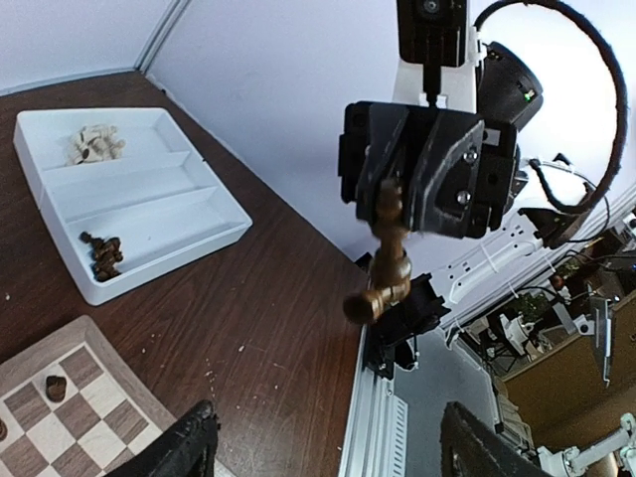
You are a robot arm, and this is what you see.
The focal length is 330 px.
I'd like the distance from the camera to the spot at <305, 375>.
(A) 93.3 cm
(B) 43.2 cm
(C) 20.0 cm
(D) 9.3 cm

B

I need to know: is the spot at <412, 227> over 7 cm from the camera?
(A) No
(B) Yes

B

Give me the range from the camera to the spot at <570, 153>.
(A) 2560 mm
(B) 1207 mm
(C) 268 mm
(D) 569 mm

D

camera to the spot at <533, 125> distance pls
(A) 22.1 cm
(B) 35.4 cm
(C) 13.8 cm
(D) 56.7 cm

D

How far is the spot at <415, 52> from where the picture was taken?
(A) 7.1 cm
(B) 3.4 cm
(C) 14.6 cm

C

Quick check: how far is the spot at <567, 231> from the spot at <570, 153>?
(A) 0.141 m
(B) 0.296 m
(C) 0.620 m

B

